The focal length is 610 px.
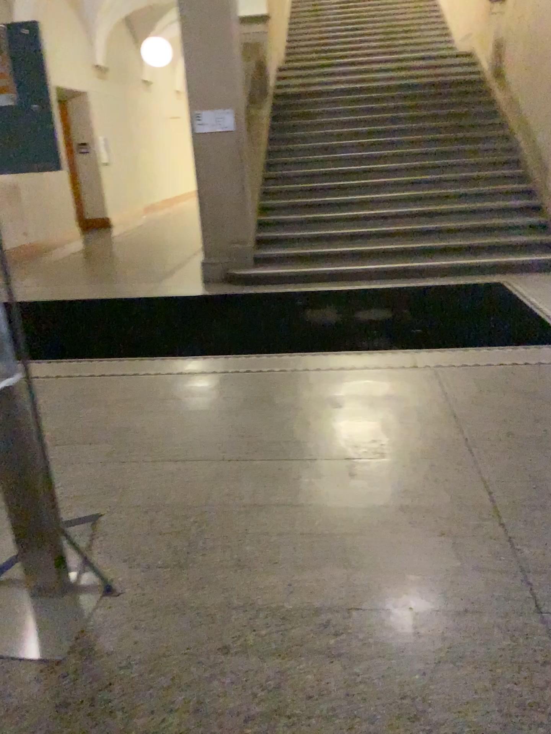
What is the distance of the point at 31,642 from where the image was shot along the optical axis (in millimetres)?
1918

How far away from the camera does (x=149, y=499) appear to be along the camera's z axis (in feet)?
8.78

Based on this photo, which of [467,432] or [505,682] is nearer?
[505,682]

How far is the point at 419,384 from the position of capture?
146 inches

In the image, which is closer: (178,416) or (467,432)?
(467,432)

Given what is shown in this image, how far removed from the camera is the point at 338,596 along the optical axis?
2031 millimetres

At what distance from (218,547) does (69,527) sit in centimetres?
65

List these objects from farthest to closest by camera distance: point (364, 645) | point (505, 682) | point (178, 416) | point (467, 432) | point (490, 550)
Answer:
1. point (178, 416)
2. point (467, 432)
3. point (490, 550)
4. point (364, 645)
5. point (505, 682)

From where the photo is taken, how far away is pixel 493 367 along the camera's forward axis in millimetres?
3881

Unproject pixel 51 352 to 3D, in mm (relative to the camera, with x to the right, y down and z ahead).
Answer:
(-1745, -49, 4754)

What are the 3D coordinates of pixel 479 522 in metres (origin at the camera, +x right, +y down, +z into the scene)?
(0.80, 0.64, 2.38)

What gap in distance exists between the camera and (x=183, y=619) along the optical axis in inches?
78.0

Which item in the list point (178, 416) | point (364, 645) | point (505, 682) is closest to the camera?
point (505, 682)

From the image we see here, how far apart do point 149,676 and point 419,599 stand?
34.7 inches

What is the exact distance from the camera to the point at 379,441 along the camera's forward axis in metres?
3.06

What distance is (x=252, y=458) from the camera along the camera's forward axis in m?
2.98

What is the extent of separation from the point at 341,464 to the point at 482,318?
250cm

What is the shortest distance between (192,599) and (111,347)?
3.03 meters

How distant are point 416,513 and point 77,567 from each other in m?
1.33

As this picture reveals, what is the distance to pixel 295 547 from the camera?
7.53ft

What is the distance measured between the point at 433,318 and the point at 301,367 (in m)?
1.39

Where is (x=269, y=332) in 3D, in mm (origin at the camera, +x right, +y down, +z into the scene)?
(-36, -213, 4891)

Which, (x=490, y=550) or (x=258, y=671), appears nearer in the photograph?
(x=258, y=671)
